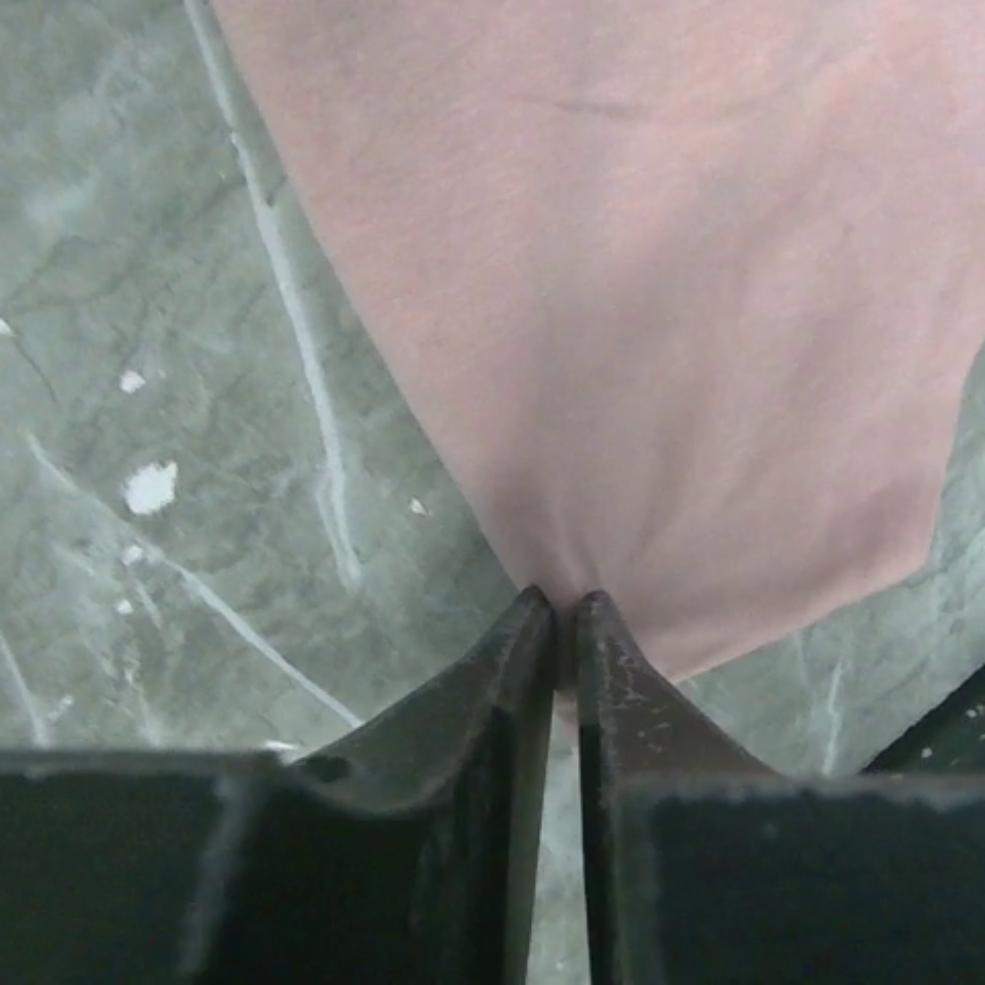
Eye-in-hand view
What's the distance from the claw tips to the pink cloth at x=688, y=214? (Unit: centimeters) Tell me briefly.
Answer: From the fingertips, the distance to the pink cloth at x=688, y=214 comes to 6.6 cm.
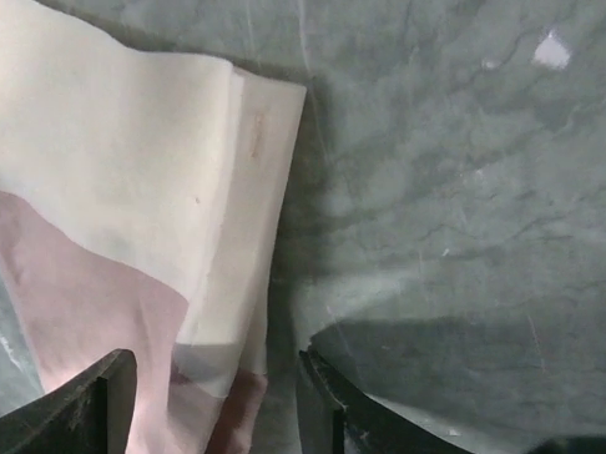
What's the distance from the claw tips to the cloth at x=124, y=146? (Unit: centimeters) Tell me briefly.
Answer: From the fingertips, the distance to the cloth at x=124, y=146 comes to 6.3 cm.
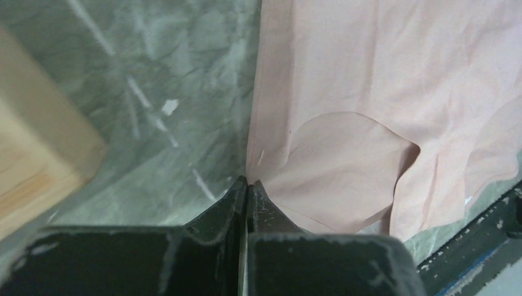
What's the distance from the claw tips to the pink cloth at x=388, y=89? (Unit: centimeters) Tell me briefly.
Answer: From the fingertips, the distance to the pink cloth at x=388, y=89 comes to 11.6 cm.
